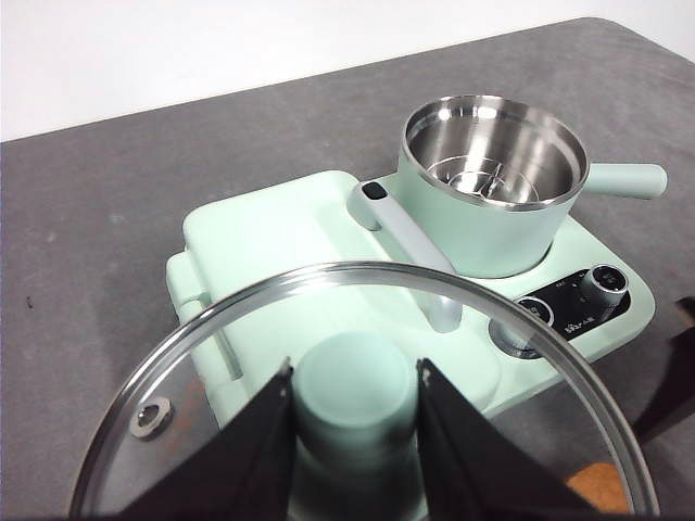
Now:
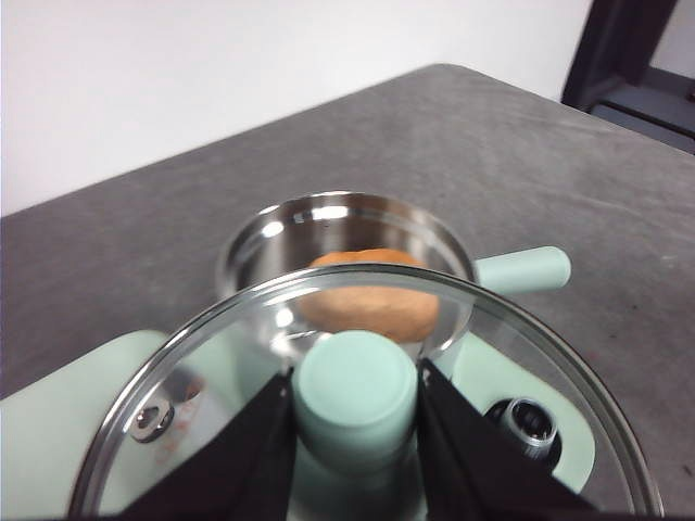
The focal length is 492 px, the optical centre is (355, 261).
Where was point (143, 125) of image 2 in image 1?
[330, 38]
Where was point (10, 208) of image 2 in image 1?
[227, 89]
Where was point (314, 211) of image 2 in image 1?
[473, 108]
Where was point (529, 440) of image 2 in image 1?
[601, 290]
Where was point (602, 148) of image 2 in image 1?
out of view
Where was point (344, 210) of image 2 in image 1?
[494, 112]
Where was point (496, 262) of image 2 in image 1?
[607, 167]
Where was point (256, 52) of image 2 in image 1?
out of view
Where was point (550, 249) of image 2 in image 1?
[654, 166]
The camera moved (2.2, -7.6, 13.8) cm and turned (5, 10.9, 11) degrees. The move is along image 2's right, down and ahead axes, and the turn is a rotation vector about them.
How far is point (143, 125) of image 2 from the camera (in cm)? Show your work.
Same point in image 1: (330, 38)
Lens distortion: small
Without the rotation = (330, 38) rotated by (-5, -10.9, -11) degrees = (198, 99)
Disparity in x = 198 - 143 = 55 px
Pixels from centre = 198 - 355 = -157 px
Depth = (focal length * move right - pixels from centre * move ahead) / disparity = (492 * 2.2 - (-157) * 13.8) / 55 = (1082.4 - (-2166.6)) / 55 = 3249 / 55 = 59.1 cm
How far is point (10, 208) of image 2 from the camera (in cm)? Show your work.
Same point in image 1: (227, 89)
Lens distortion: small
Without the rotation = (227, 89) rotated by (-5, -10.9, -11) degrees = (97, 162)
Disparity in x = 97 - 10 = 87 px
Pixels from centre = 97 - 355 = -258 px
Depth = (focal length * move right - pixels from centre * move ahead) / disparity = (492 * 2.2 - (-258) * 13.8) / 87 = (1082.4 - (-3560.4)) / 87 = 4642.8 / 87 = 53.4 cm
